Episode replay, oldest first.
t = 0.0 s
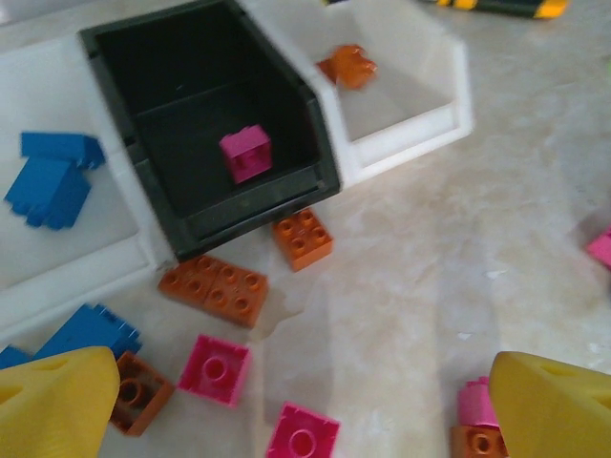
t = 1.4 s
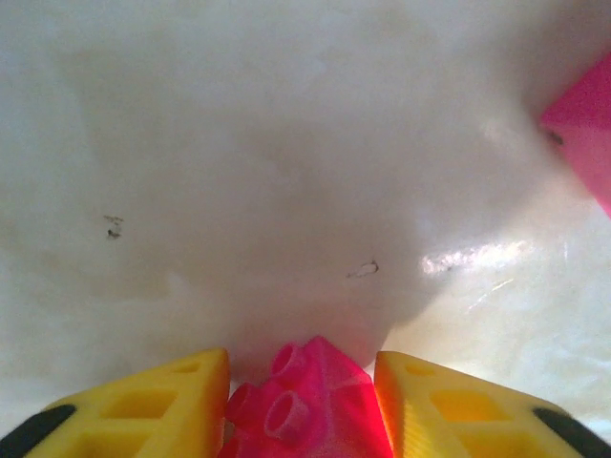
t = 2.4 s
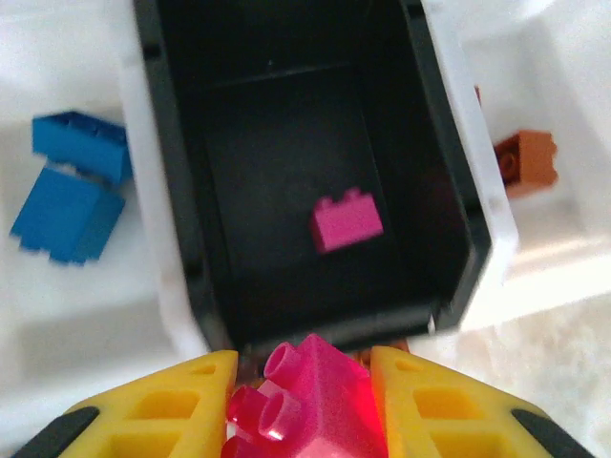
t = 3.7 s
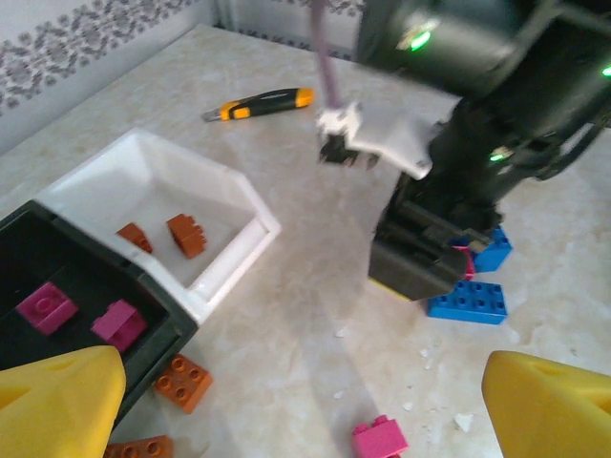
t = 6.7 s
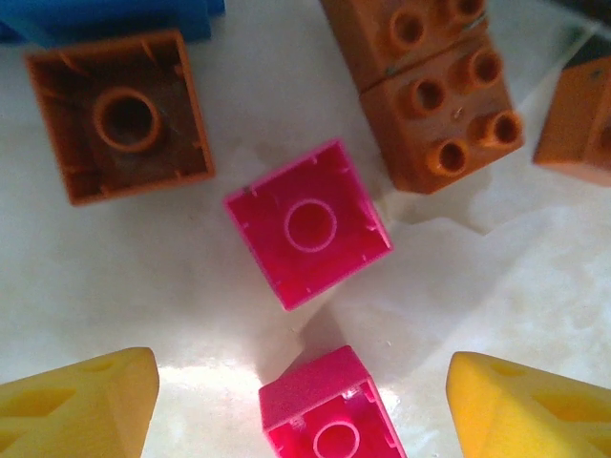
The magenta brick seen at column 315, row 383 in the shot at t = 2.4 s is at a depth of 73 mm.
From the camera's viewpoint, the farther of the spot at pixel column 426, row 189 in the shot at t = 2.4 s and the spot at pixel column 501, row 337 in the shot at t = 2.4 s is the spot at pixel column 501, row 337 in the shot at t = 2.4 s.
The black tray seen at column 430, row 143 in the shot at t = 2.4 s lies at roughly 162 mm from the camera.
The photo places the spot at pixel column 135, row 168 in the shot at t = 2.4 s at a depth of 143 mm.
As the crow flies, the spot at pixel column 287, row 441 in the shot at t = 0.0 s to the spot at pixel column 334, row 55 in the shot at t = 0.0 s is 289 mm.
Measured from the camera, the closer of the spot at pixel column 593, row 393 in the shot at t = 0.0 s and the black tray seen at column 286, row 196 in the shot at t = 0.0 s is the spot at pixel column 593, row 393 in the shot at t = 0.0 s.
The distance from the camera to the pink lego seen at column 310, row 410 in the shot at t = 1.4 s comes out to 71 mm.
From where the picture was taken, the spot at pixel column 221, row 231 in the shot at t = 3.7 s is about 400 mm away.
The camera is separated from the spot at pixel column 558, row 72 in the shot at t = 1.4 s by 76 mm.
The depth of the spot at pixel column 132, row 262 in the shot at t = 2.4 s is 212 mm.
